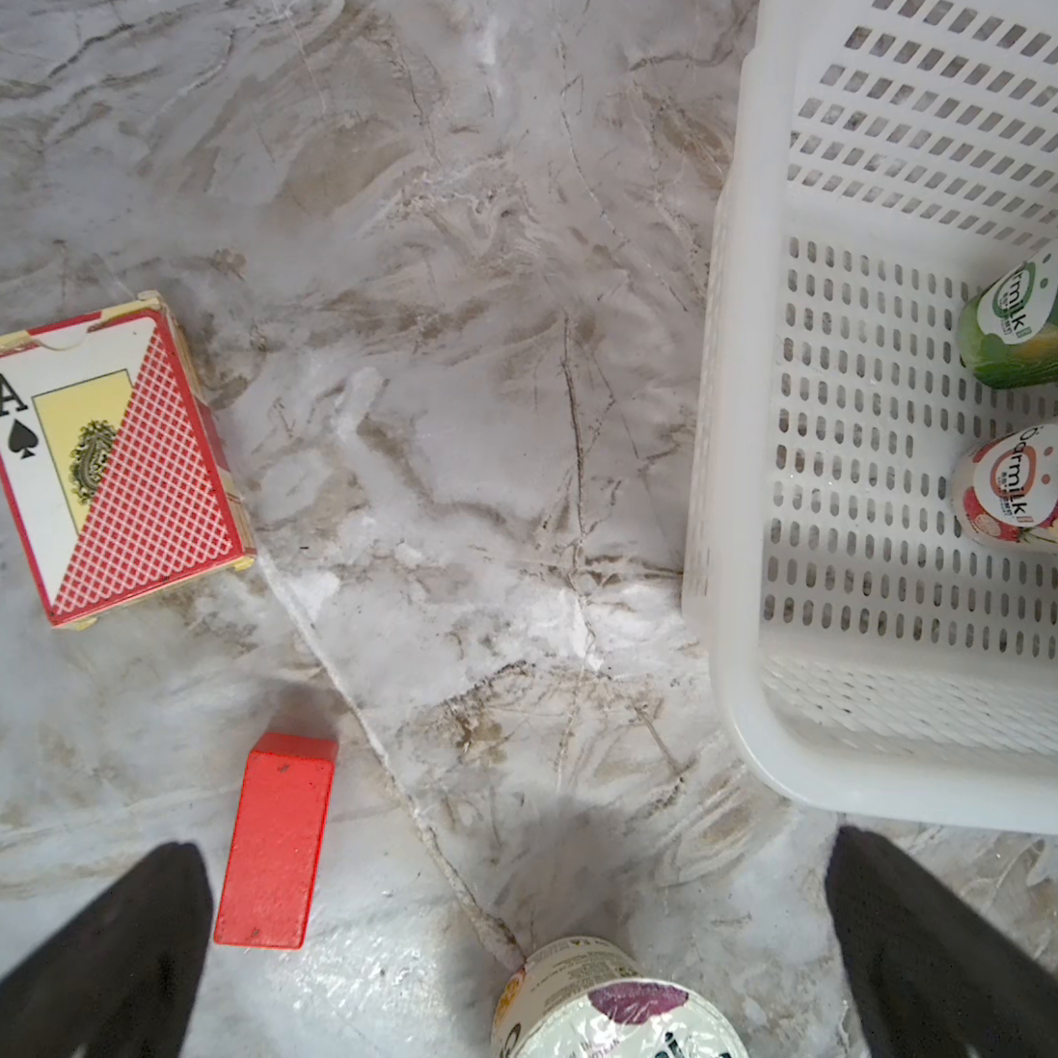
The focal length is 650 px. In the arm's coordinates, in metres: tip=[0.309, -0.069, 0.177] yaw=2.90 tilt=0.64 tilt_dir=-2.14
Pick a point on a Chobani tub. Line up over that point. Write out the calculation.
Chobani tub: at (578, 1007)
Spot straight below the gripper: (425, 701)
Offset right in the image: about 0.042 m
Offset up in the image: about -0.080 m
Image right, in the arm's axes = (cos(yaw), sin(yaw)) = (cos(2.90), sin(2.90)) = (-0.971, 0.239)
Image up, in the arm's axes = (-sin(yaw), cos(yaw)) = (-0.239, -0.971)
Move = offset right * image right + offset up * image up = 0.042 * (-0.971, 0.239) + (-0.080) * (-0.239, -0.971) = (-0.022, 0.088) m
Target = tip + move = (0.309, -0.069) + (-0.022, 0.088) = (0.287, 0.019) m
Length of the move = sqrt((-0.022)^2 + 0.088^2) = 0.091 m
Lined up before the move (within 0.02 m)? 0.091 >= 0.02, so no
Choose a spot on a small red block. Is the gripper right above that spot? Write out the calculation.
Small red block: at (276, 843)
Spot straight below the gripper: (425, 701)
Offset right in the image: about -0.050 m
Offset up in the image: about -0.036 m
Image right, in the arm's axes = (cos(yaw), sin(yaw)) = (cos(2.90), sin(2.90)) = (-0.971, 0.239)
Image up, in the arm's axes = (-sin(yaw), cos(yaw)) = (-0.239, -0.971)
Move = offset right * image right + offset up * image up = -0.050 * (-0.971, 0.239) + (-0.036) * (-0.239, -0.971) = (0.057, 0.023) m
Target = tip + move = (0.309, -0.069) + (0.057, 0.023) = (0.366, -0.046) m
Length of the move = sqrt(0.057^2 + 0.023^2) = 0.061 m
Lined up (within 0.02 m)? 0.061 >= 0.02, so no
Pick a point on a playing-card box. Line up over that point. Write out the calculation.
Playing-card box: at (122, 493)
Spot straight below the gripper: (425, 701)
Offset right in the image: about -0.105 m
Offset up in the image: about 0.071 m
Image right, in the arm's axes = (cos(yaw), sin(yaw)) = (cos(2.90), sin(2.90)) = (-0.971, 0.239)
Image up, in the arm's axes = (-sin(yaw), cos(yaw)) = (-0.239, -0.971)
Move = offset right * image right + offset up * image up = -0.105 * (-0.971, 0.239) + 0.071 * (-0.239, -0.971) = (0.085, -0.094) m
Target = tip + move = (0.309, -0.069) + (0.085, -0.094) = (0.394, -0.163) m
Length of the move = sqrt(0.085^2 + (-0.094)^2) = 0.127 m
Lined up before the move (within 0.02 m)? 0.127 >= 0.02, so no
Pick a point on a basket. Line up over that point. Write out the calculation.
Basket: at (964, 79)
Spot straight below the gripper: (425, 701)
Offset right in the image: about 0.186 m
Offset up in the image: about 0.212 m
Image right, in the arm's axes = (cos(yaw), sin(yaw)) = (cos(2.90), sin(2.90)) = (-0.971, 0.239)
Image up, in the arm's axes = (-sin(yaw), cos(yaw)) = (-0.239, -0.971)
Move = offset right * image right + offset up * image up = 0.186 * (-0.971, 0.239) + 0.212 * (-0.239, -0.971) = (-0.231, -0.161) m
Target = tip + move = (0.309, -0.069) + (-0.231, -0.161) = (0.078, -0.230) m
Length of the move = sqrt((-0.231)^2 + (-0.161)^2) = 0.282 m
Lined up before the move (within 0.02 m)? 0.282 >= 0.02, so no
